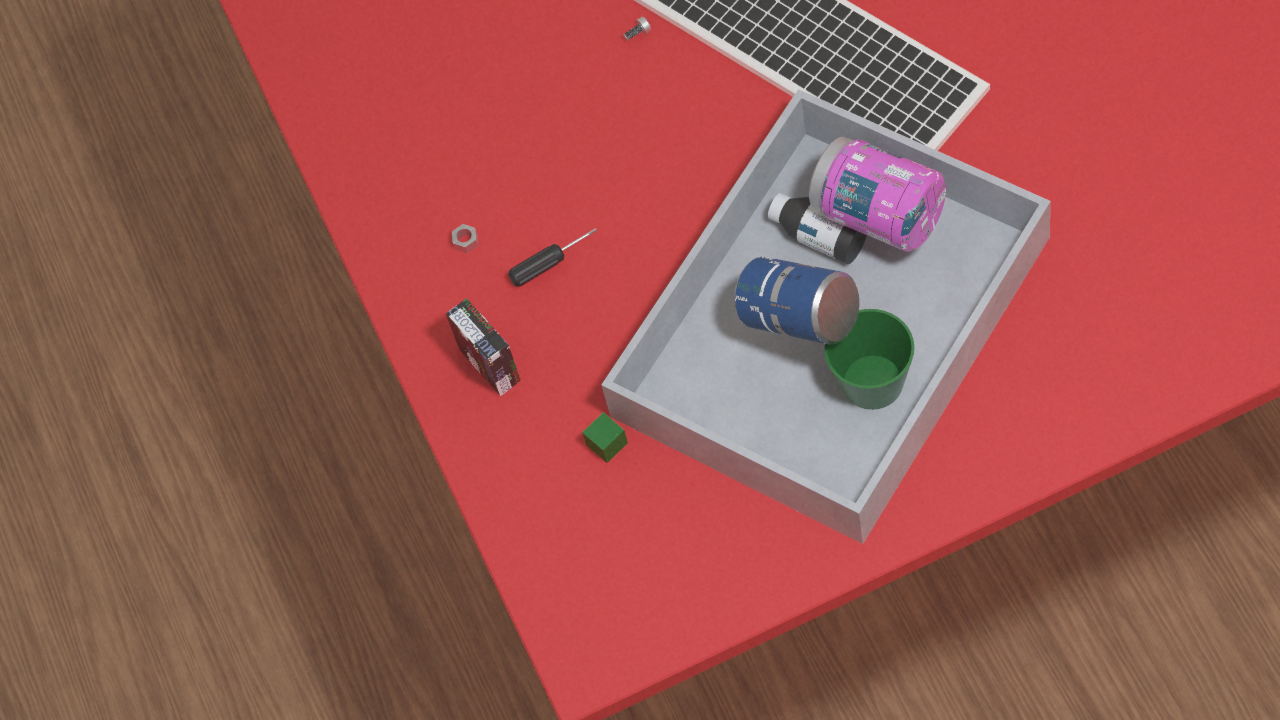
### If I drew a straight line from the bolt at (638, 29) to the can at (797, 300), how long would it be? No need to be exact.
Approximately 0.5 metres.

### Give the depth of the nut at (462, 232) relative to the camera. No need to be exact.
That's 3.0 metres.

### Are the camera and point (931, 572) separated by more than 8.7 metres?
no

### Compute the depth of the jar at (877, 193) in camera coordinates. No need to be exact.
About 2.8 metres.

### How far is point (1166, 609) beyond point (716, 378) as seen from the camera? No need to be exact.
My estimate is 0.6 metres.

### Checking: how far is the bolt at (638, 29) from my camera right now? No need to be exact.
About 3.1 metres from the camera.

